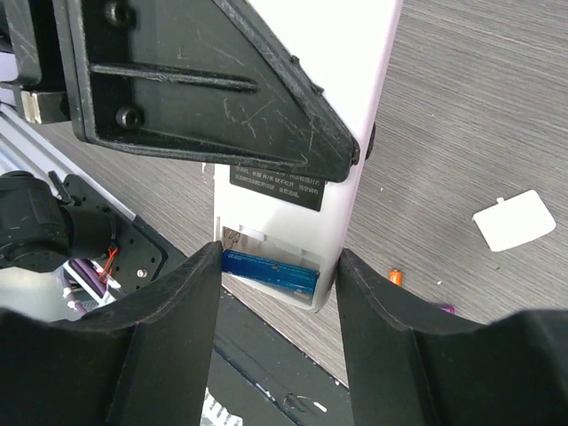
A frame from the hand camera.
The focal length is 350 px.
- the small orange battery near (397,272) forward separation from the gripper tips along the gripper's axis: 7.1cm
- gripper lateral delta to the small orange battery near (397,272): right by 9.9cm
